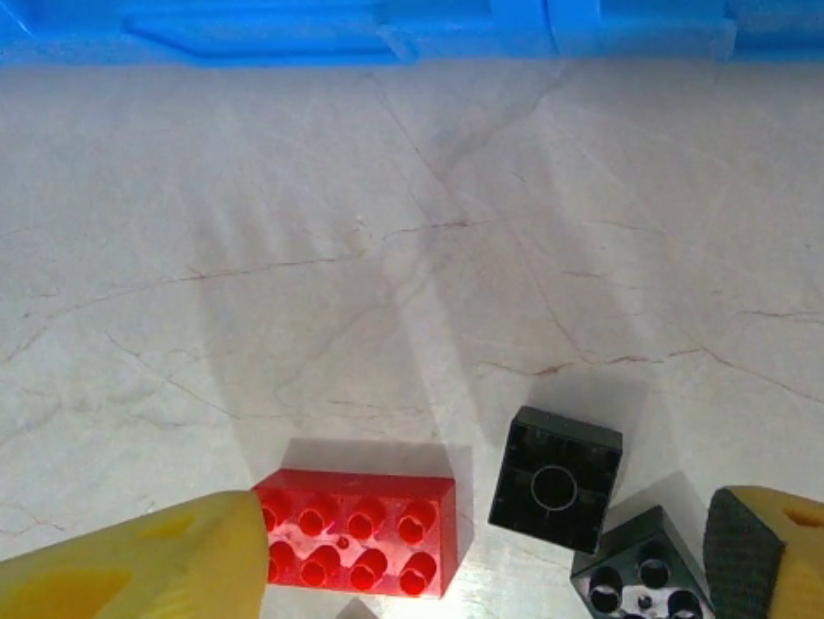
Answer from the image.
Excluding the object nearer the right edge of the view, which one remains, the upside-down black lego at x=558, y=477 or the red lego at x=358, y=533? The red lego.
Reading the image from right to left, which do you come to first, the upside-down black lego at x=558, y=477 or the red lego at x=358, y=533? The upside-down black lego.
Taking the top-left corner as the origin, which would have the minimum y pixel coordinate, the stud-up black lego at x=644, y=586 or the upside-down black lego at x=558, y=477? The upside-down black lego.
